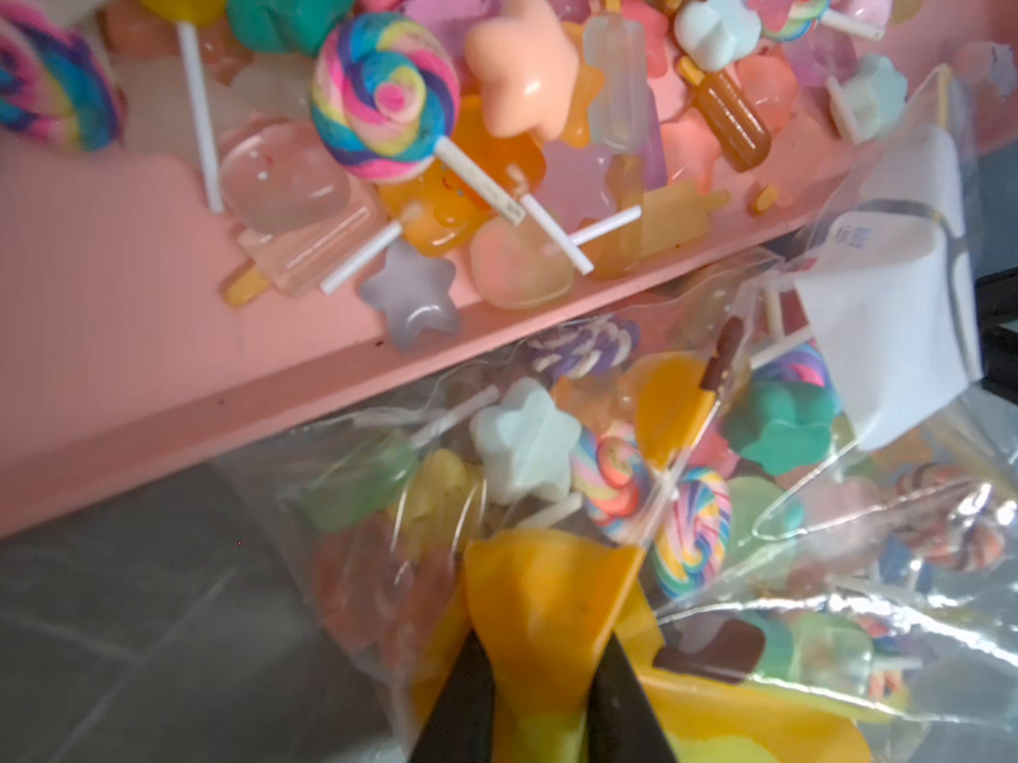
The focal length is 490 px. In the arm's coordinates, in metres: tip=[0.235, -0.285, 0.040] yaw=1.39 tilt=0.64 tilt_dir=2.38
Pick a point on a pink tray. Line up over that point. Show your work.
Pink tray: pixel (73, 372)
Where the gripper would land: (544, 650)
Gap right in the image ≈ -0.081 m
Gap up in the image ≈ 0.050 m
Image right, in the arm's axes = (cos(yaw), sin(yaw)) = (cos(1.39), sin(1.39)) = (0.180, 0.984)
Image up, in the arm's axes = (-sin(yaw), cos(yaw)) = (-0.984, 0.180)
Move = gap right * image right + gap up * image up = -0.081 * (0.180, 0.984) + 0.050 * (-0.984, 0.180) = (-0.064, -0.071) m
Target = tip + move = (0.235, -0.285) + (-0.064, -0.071) = (0.171, -0.356) m
Distance to move = sqrt((-0.064)^2 + (-0.071)^2) = 0.096 m
Lined up before the move (within 0.02 m)? 0.096 >= 0.02, so no
